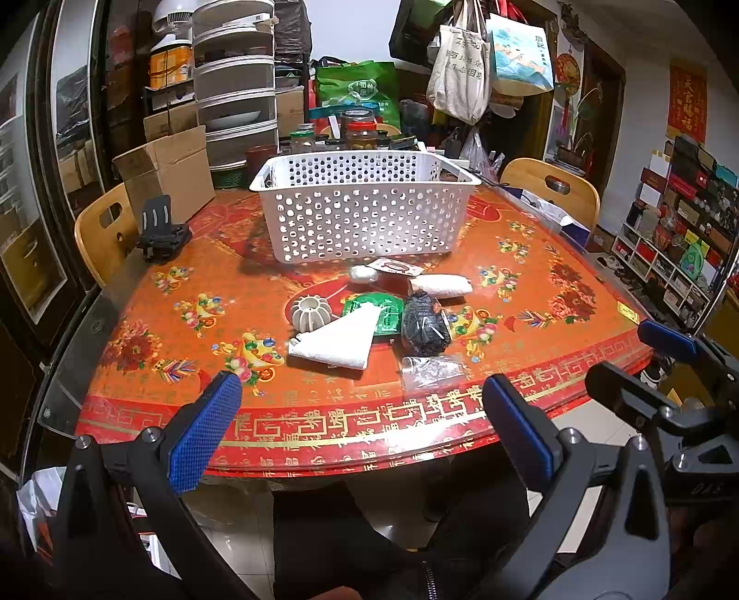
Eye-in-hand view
The camera sees the spot at pixel (588, 265) at a depth of 426 mm.
The camera sees the spot at pixel (363, 393) at a depth of 248 mm.
The camera sees the spot at pixel (175, 220) at a depth of 489 mm.
